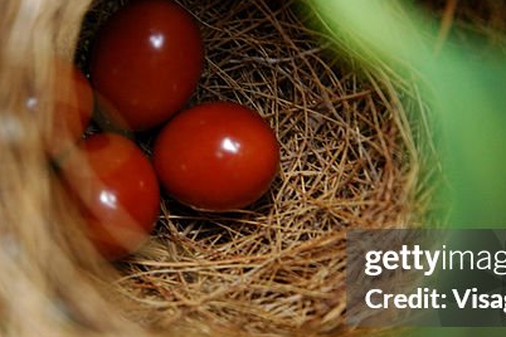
1. What's the distance from my viewpoint to the red egg seen at (146, 63), in metres?
Seen from the camera, the red egg seen at (146, 63) lies at a depth of 0.194m.
